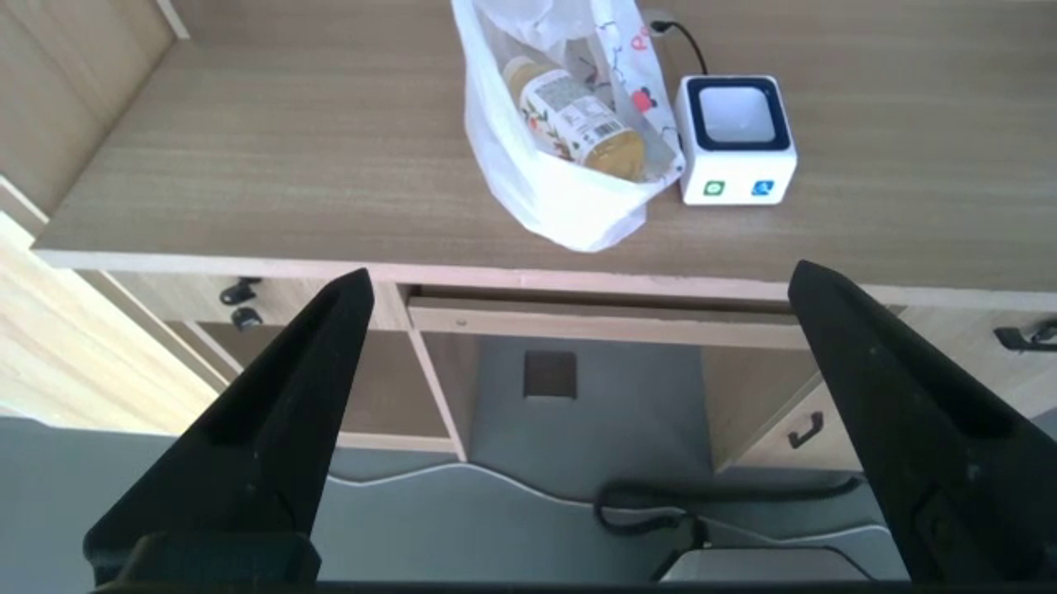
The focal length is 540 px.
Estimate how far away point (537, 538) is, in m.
1.039
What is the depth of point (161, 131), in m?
0.564
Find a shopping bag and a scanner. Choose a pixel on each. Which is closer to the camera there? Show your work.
Shopping bag: at (562, 165), depth ≈ 39.5 cm
Scanner: at (739, 141), depth ≈ 48.5 cm
Comparison: 39.5 < 48.5
Closer: shopping bag
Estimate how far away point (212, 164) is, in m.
0.539
